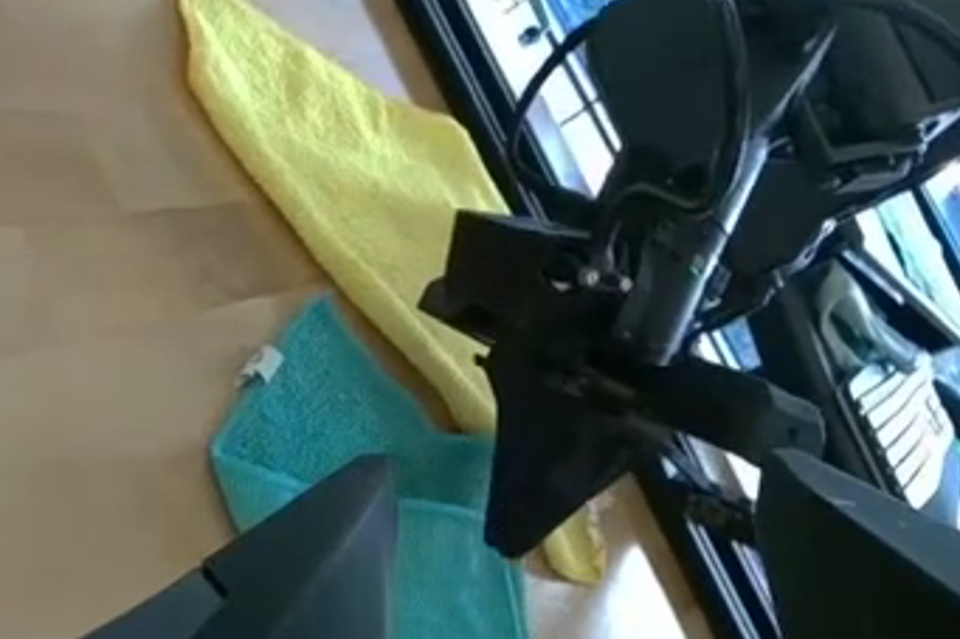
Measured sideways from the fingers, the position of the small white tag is 10.6 centimeters left.
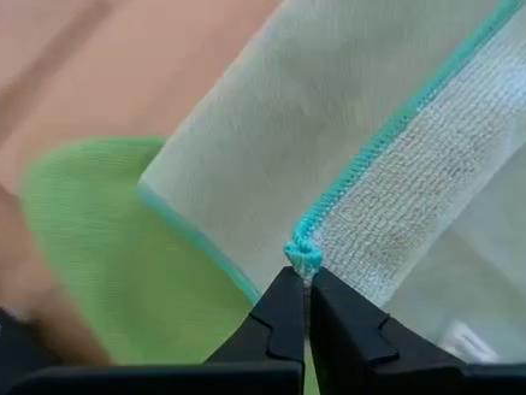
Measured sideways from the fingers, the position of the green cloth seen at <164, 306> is 6.0 centimeters left.
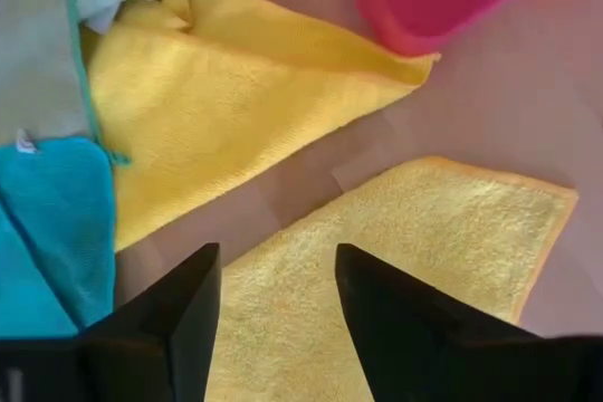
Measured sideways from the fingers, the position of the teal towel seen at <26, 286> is 19.2 centimeters left.
